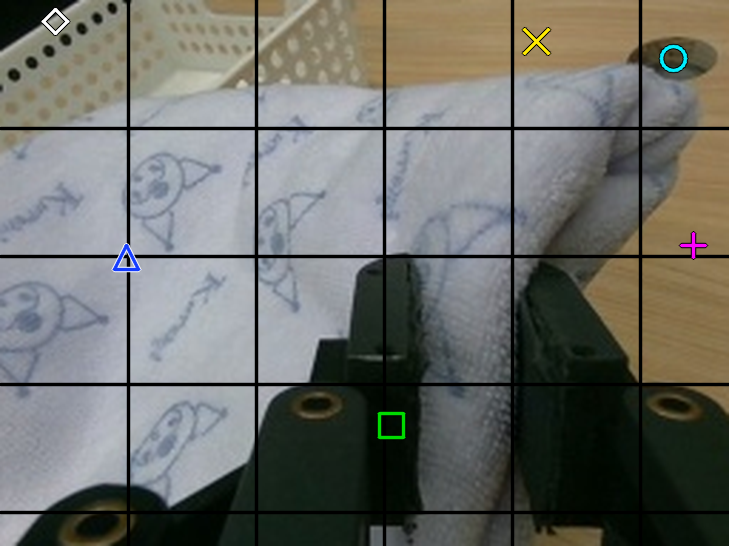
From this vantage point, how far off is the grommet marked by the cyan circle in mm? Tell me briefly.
Looks like 353 mm.
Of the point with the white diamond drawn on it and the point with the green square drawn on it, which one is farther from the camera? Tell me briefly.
Farther: the point with the white diamond drawn on it
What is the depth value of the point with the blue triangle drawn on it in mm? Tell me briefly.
Maybe 170 mm.
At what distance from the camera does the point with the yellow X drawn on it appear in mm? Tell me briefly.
The depth is 406 mm.
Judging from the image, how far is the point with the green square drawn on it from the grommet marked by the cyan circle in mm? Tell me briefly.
approx 363 mm
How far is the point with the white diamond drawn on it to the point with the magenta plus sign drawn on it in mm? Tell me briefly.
About 422 mm, straight-line.
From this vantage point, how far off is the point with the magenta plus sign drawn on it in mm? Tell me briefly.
I'd estimate 260 mm.
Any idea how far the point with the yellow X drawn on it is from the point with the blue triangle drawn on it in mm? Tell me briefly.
333 mm or so.
